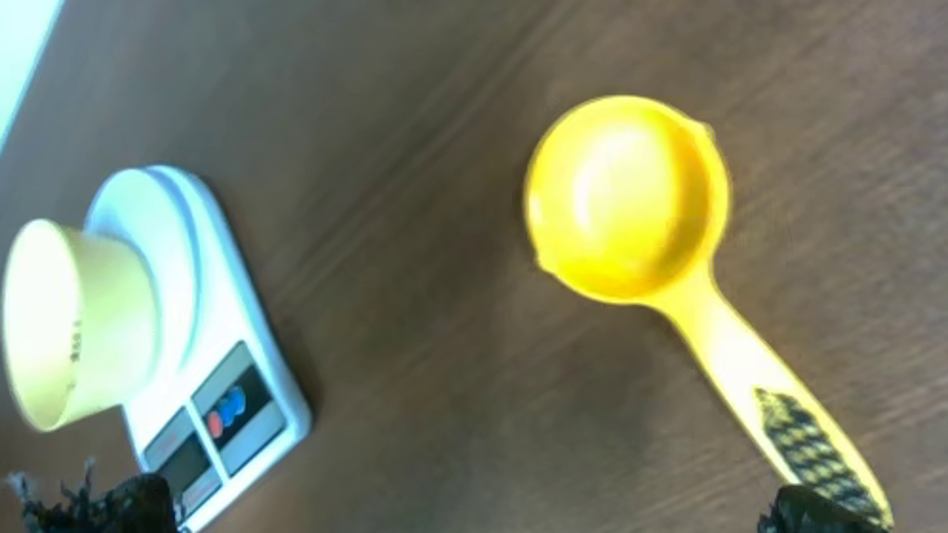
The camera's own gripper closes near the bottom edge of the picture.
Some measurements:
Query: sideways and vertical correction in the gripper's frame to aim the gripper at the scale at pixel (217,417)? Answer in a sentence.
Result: The in-plane displacement from the gripper axis to the scale at pixel (217,417) amounts to 15.0 centimetres left and 14.5 centimetres down.
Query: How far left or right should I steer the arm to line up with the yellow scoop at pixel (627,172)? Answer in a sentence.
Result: The lateral shift required before the jaws line up with the yellow scoop at pixel (627,172) is 5.0 centimetres right.
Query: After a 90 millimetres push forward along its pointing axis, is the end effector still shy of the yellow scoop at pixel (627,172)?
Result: Yes
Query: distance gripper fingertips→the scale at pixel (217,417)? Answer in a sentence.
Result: From the end effector fingertips to the scale at pixel (217,417) it is 30.1 centimetres.
